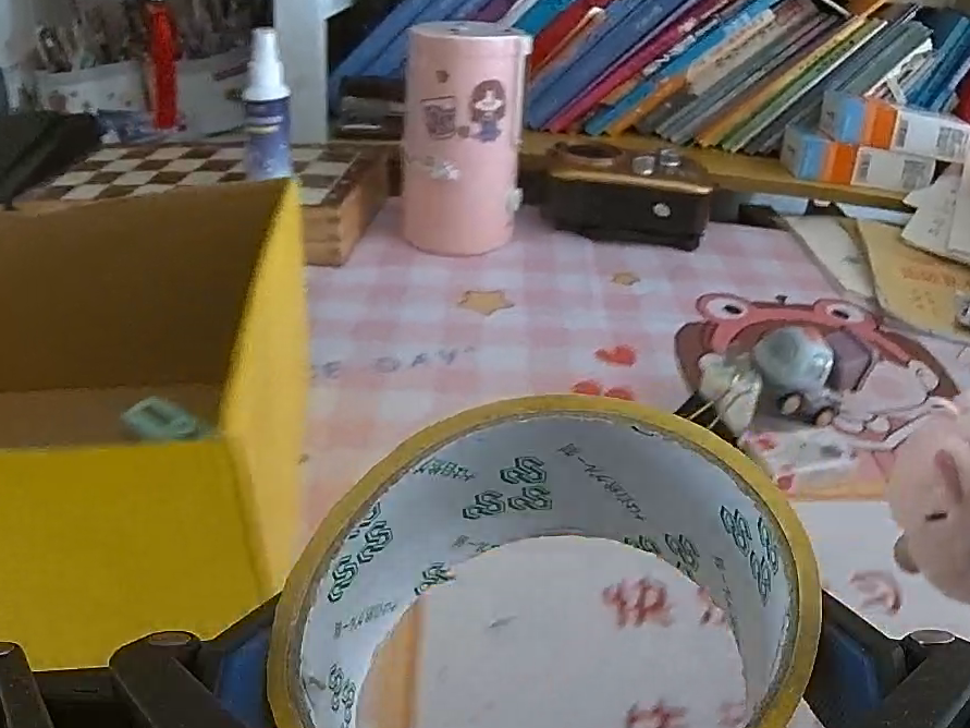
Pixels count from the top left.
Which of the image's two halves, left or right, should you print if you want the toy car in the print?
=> Right.
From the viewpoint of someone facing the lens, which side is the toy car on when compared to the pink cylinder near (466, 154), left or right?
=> Left.
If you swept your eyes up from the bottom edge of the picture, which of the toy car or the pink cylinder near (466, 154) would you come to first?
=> The toy car.
